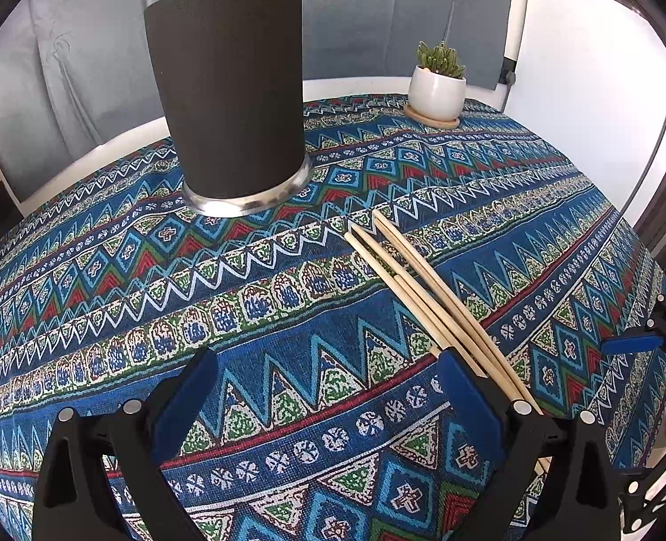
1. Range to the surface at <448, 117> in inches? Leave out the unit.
11.9
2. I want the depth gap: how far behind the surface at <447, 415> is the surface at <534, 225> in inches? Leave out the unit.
3.6
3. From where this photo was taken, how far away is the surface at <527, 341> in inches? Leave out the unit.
5.3
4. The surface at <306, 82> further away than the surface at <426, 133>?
Yep
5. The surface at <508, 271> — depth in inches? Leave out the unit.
6.6
